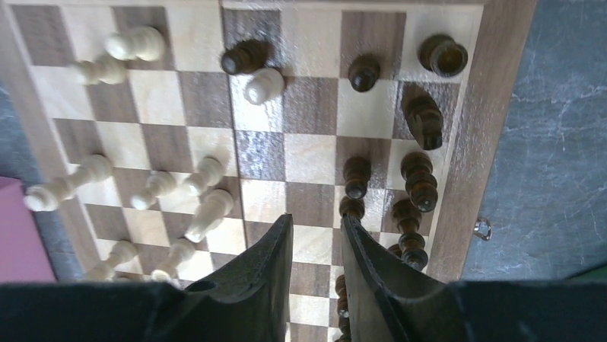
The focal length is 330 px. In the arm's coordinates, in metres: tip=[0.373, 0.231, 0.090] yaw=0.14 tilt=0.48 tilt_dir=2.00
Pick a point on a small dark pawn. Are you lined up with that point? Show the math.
Small dark pawn: at (357, 169)
Where the gripper would land: (329, 179)
Offset right in the image ≈ 0.017 m
Offset up in the image ≈ 0.012 m
Image right, in the arm's axes = (cos(yaw), sin(yaw)) = (cos(0.14), sin(0.14)) = (0.990, 0.140)
Image up, in the arm's axes = (-sin(yaw), cos(yaw)) = (-0.140, 0.990)
Move = offset right * image right + offset up * image up = 0.017 * (0.990, 0.140) + 0.012 * (-0.140, 0.990) = (0.015, 0.014) m
Goal = tip + move = (0.373, 0.231) + (0.015, 0.014) = (0.388, 0.245) m
Distance to move = sqrt(0.015^2 + 0.014^2) = 0.021 m
Lined up (within 0.02 m)? 0.021 >= 0.02, so no
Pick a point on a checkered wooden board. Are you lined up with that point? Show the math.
Checkered wooden board: at (164, 119)
Where the gripper would land: (329, 179)
Offset right in the image ≈ -0.096 m
Offset up in the image ≈ 0.034 m
Image right, in the arm's axes = (cos(yaw), sin(yaw)) = (cos(0.14), sin(0.14)) = (0.990, 0.140)
Image up, in the arm's axes = (-sin(yaw), cos(yaw)) = (-0.140, 0.990)
Move = offset right * image right + offset up * image up = -0.096 * (0.990, 0.140) + 0.034 * (-0.140, 0.990) = (-0.100, 0.020) m
Goal = tip + move = (0.373, 0.231) + (-0.100, 0.020) = (0.273, 0.251) m
Distance to move = sqrt((-0.100)^2 + 0.020^2) = 0.102 m
Lined up (within 0.02 m)? 0.102 >= 0.02, so no
